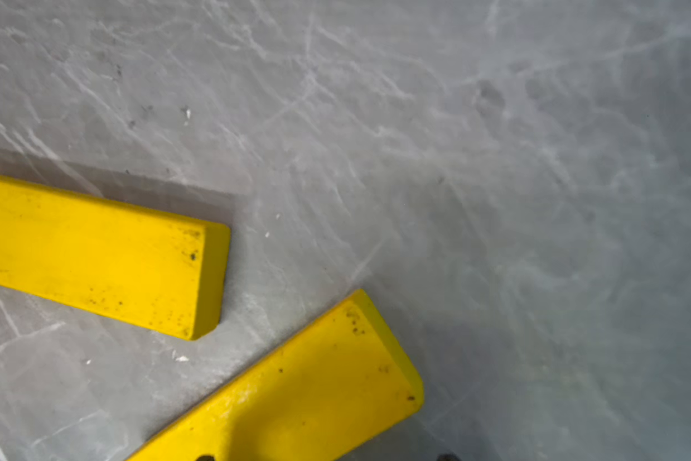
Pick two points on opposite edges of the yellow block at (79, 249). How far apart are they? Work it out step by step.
Actual size: about 3.0 cm
Edges: (68, 304), (91, 196)
Size in pixels = sqrt((91 - 68)^2 + (304 - 196)^2) = 110 px
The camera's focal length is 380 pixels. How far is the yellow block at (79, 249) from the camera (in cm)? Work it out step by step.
Depth = focal length * actual size / size in pixels = 380 * 3.0 / 110 = 10.4 cm
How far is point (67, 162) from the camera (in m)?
0.122
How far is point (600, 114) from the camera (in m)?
0.089
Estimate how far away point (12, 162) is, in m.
0.126
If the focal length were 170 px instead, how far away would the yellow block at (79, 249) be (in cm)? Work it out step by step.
Depth = focal length * actual size / size in pixels = 170 * 3.0 / 110 = 4.6 cm
